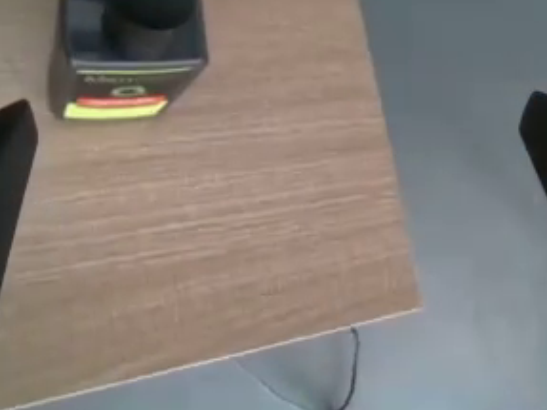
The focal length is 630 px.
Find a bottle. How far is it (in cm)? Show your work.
Position in the image: (128, 56)
Edges: (56, 37), (204, 37)
Size in pixels = 204 - 56 = 148 px
True size ~ 6.5 cm
Distance = focal length * true size / size in pixels = 630 * 6.5 / 148 = 27.7 cm
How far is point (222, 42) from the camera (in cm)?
39.5
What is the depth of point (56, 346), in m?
0.32
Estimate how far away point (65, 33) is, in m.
0.26
